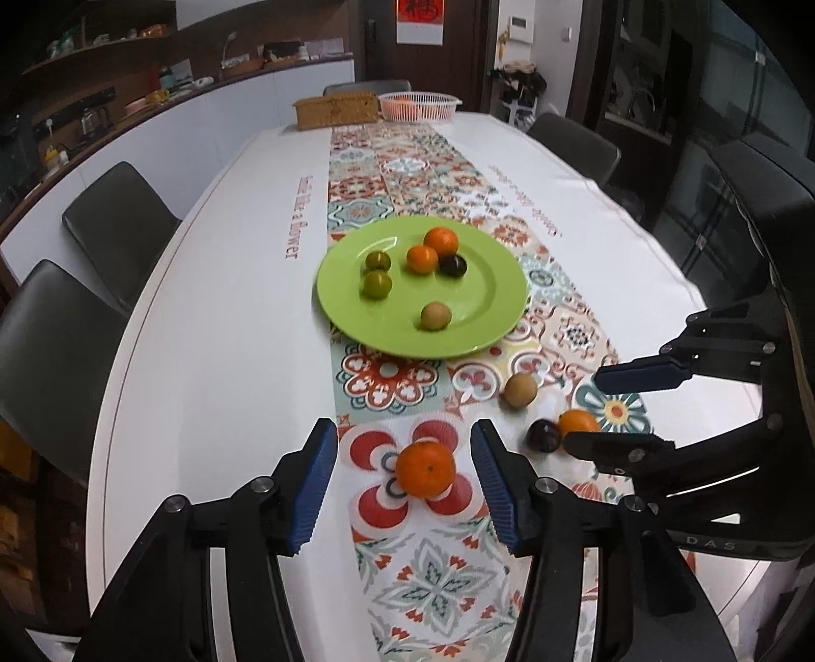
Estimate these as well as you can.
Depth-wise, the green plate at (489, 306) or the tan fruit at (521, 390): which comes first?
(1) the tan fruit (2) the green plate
1
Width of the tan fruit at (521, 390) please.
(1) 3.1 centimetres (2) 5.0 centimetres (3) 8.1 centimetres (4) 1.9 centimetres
1
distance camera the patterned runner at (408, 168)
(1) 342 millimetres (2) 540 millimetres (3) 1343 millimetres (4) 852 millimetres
2
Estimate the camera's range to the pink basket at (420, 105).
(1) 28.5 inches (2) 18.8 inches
1
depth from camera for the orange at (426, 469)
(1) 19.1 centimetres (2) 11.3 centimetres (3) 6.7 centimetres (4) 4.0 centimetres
1
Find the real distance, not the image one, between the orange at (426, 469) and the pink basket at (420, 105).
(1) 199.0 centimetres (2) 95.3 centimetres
2
